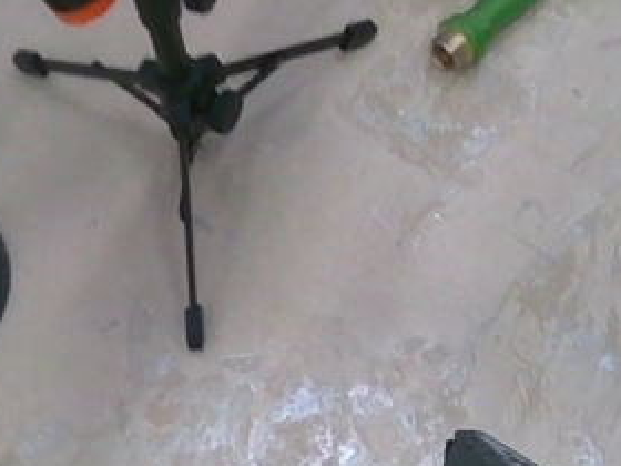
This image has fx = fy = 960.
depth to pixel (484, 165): 50.7 cm
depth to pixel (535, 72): 52.6 cm
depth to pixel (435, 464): 44.9 cm
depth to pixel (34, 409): 45.9 cm
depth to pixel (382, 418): 45.7 cm
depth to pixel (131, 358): 46.9 cm
